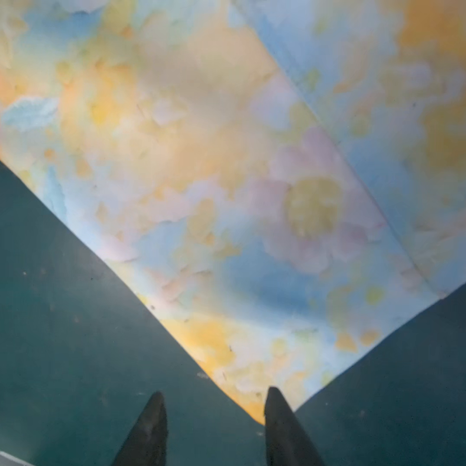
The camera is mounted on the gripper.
- gripper-frame offset to the cloth @ [180, 148]: 0.016 meters to the left, then 0.070 meters up, then 0.061 meters forward.
